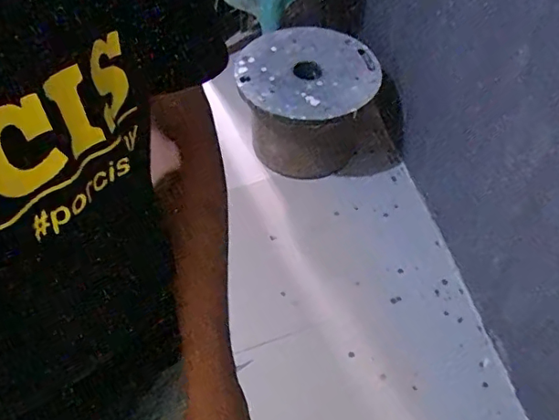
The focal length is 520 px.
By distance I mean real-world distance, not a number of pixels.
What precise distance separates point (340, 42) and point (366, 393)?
3.736ft

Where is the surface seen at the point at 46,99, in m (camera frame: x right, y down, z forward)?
(-0.116, -0.055, 0.257)

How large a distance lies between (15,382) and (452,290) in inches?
55.40

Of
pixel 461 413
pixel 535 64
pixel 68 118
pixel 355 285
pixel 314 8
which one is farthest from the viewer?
pixel 314 8

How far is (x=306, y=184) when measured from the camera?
1852mm

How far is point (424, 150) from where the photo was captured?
1766 mm

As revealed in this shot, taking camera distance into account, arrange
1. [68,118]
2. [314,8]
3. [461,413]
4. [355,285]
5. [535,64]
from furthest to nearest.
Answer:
[314,8] → [355,285] → [461,413] → [535,64] → [68,118]

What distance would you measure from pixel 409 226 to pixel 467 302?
316 mm

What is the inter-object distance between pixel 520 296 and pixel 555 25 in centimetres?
74.5

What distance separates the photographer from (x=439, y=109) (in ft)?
5.377

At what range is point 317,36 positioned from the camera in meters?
1.798

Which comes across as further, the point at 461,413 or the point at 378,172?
the point at 378,172

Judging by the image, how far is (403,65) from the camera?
1751 mm

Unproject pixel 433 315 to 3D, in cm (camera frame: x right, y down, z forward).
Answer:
(46.7, 32.0, 157.7)

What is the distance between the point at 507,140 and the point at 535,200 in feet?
0.574

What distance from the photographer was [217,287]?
18.97 inches

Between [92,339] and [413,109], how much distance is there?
1521 millimetres

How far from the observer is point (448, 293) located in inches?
63.41

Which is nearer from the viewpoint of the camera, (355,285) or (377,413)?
(377,413)

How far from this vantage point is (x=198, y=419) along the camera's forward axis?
1.511 feet

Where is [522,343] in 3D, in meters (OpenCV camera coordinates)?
(0.682, 0.376, 1.462)

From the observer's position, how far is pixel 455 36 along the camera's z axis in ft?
4.869

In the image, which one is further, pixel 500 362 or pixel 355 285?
pixel 355 285
